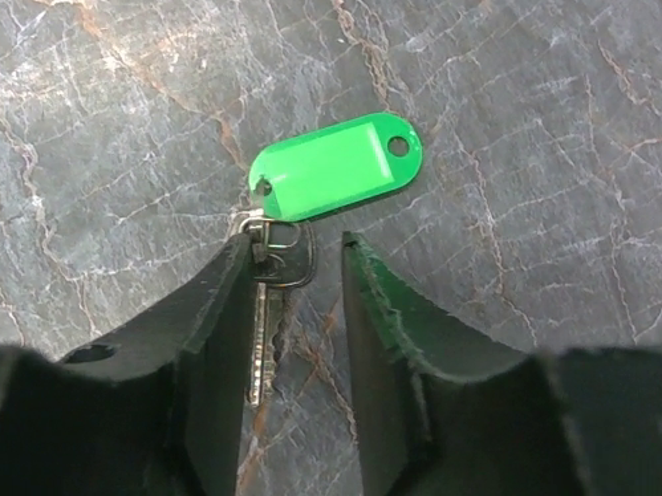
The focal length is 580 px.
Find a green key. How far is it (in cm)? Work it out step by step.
Location: (340, 165)
Edges: (254, 192), (420, 141)
Span in the image = √((420 - 254)² + (192 - 141)²) = 174 px
True span ≈ 4.8 cm
Distance from the camera = focal length · true span / span in the image = 580 · 4.8 / 174 = 16.0 cm
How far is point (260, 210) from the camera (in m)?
0.153
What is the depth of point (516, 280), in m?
0.164
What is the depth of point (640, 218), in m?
0.168
